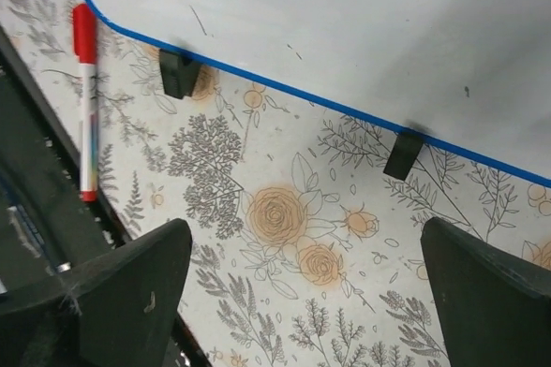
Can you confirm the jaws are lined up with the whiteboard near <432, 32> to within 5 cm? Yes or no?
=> no
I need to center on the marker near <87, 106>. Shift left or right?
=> left
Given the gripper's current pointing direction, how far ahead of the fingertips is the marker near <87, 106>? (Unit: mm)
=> 144
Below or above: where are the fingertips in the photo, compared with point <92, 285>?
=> above
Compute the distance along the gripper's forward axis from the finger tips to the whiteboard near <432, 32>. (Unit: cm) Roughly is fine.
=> 6
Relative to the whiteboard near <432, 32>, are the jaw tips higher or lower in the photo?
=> lower
